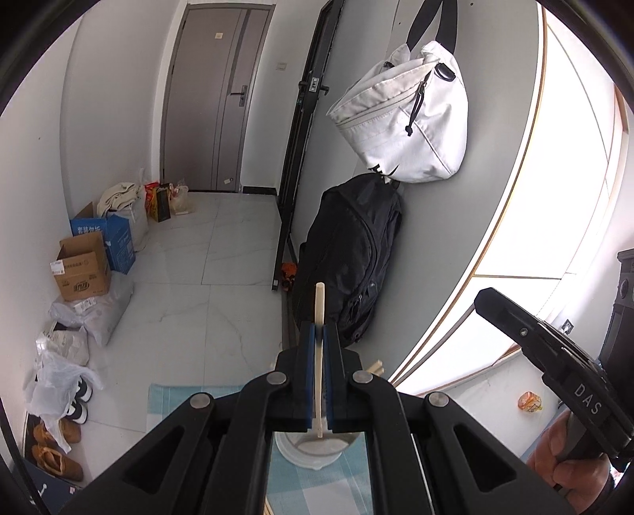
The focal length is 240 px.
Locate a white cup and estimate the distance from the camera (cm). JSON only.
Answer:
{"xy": [313, 452], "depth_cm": 24.4}

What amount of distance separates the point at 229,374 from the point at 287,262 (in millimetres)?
696

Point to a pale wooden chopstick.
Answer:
(320, 301)

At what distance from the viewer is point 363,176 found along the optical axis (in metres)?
0.53

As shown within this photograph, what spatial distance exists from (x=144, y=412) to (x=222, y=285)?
750 millimetres

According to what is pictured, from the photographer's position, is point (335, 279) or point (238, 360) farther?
point (238, 360)

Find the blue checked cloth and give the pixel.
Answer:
(174, 400)

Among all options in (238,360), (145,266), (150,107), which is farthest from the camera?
(150,107)

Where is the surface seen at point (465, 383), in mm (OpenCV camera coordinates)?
(751, 570, 969)

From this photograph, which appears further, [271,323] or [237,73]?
[237,73]

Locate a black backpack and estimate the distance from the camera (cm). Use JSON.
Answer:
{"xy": [349, 262], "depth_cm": 47.9}

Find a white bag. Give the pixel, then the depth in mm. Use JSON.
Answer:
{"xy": [400, 119], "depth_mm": 284}

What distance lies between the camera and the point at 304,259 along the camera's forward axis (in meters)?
0.69

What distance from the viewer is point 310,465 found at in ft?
0.94

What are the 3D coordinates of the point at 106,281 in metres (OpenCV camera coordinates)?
(-0.933, 0.050, 0.789)

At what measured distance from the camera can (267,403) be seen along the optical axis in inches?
2.60

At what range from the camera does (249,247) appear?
1.53 m

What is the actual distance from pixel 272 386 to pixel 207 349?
3.136ft

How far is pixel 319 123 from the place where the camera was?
1.09 meters

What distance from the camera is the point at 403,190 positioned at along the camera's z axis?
0.50 meters

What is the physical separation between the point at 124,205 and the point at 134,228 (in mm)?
182

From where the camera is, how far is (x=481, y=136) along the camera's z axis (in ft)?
0.95
